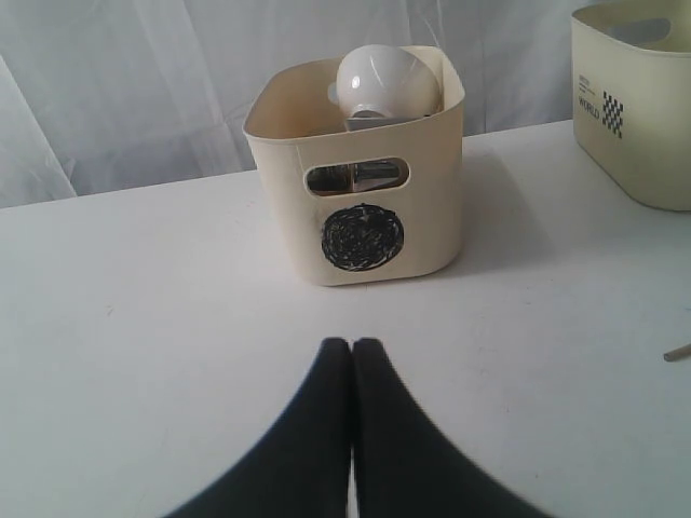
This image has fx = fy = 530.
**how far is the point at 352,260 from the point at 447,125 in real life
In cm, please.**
approx. 13.3 cm

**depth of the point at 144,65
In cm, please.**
approx. 73.6 cm

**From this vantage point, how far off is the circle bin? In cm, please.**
approx. 42.2 cm

